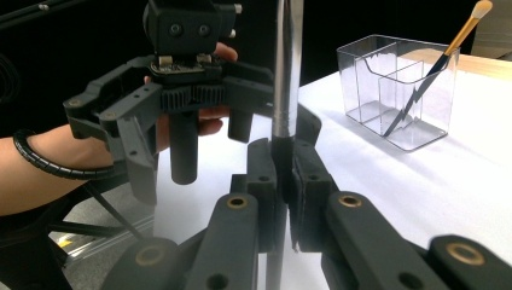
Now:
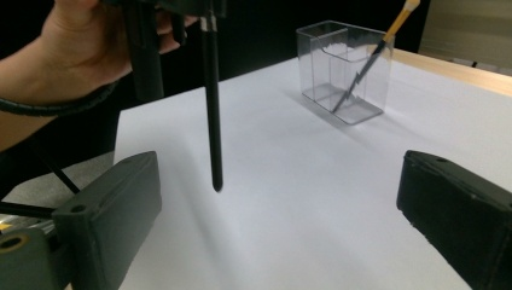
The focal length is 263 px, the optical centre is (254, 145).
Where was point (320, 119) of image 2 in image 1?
[370, 144]
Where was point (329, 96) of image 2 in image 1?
[378, 116]
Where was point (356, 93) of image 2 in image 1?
[413, 113]
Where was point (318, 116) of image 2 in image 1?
[367, 141]
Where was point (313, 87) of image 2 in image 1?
[359, 108]
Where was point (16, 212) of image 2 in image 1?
[74, 230]
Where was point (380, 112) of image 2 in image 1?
[444, 135]
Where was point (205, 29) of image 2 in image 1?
moved
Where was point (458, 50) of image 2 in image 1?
out of view
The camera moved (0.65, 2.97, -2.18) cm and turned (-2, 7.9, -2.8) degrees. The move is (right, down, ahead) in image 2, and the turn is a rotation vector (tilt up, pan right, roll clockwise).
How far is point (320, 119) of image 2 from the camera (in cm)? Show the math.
Match in image 1: (370, 144)
Lens distortion: small
Without the rotation = (370, 144) rotated by (2, -7.9, 2.8) degrees = (329, 140)
Shift in y = 140 - 119 = 21 px
Pixels from centre = 140 - 145 = -5 px
Depth = (focal length * move down - pixels from centre * move ahead) / shift = (263 * 2.97 - (-5) * (-2.18)) / 21 = (781.11 - 10.9) / 21 = 770.21 / 21 = 36.7 cm
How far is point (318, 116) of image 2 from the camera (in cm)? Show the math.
Match in image 1: (367, 141)
Lens distortion: small
Without the rotation = (367, 141) rotated by (2, -7.9, 2.8) degrees = (327, 137)
Shift in y = 137 - 116 = 21 px
Pixels from centre = 137 - 145 = -8 px
Depth = (focal length * move down - pixels from centre * move ahead) / shift = (263 * 2.97 - (-8) * (-2.18)) / 21 = (781.11 - 17.44) / 21 = 763.67 / 21 = 36.4 cm
